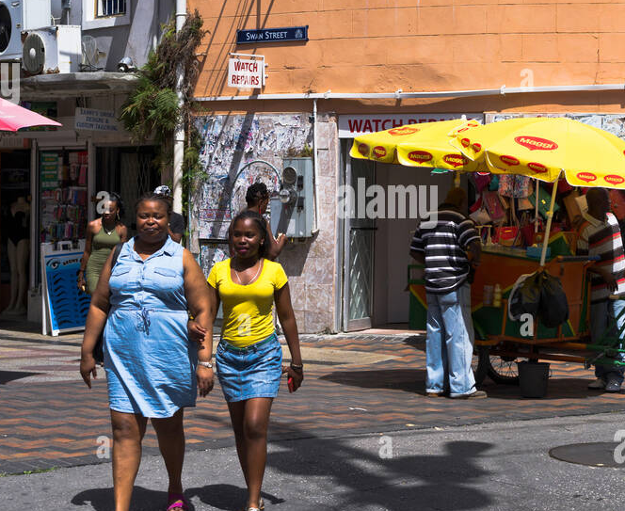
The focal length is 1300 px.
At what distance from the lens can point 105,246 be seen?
12800mm

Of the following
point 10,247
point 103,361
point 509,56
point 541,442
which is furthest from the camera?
point 10,247

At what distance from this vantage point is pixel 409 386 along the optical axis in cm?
1218

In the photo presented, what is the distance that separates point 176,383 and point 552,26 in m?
10.0

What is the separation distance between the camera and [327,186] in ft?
54.7

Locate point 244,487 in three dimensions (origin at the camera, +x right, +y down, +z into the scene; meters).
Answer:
(-0.40, 1.37, 7.72)

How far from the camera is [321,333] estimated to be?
16668 mm

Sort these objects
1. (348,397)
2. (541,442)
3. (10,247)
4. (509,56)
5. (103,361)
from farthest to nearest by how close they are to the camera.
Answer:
(10,247), (509,56), (348,397), (541,442), (103,361)

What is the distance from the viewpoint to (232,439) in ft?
30.1

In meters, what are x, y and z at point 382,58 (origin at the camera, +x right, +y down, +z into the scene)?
(0.87, -2.45, 16.13)

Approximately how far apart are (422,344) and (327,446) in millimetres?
6897

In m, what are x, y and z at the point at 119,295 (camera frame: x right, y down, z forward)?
(-0.96, 0.20, 6.56)

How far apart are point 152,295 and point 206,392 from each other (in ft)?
1.82

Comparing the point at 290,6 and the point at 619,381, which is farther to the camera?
the point at 290,6

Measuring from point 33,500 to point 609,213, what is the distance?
6.16 metres

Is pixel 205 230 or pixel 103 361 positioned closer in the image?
pixel 103 361

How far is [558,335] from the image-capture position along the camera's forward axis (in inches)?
446

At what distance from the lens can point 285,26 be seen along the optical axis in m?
16.7

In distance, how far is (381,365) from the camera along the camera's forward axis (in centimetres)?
1394

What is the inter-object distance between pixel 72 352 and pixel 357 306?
3721 millimetres

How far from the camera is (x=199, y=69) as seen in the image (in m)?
17.5

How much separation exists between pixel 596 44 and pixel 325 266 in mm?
4409
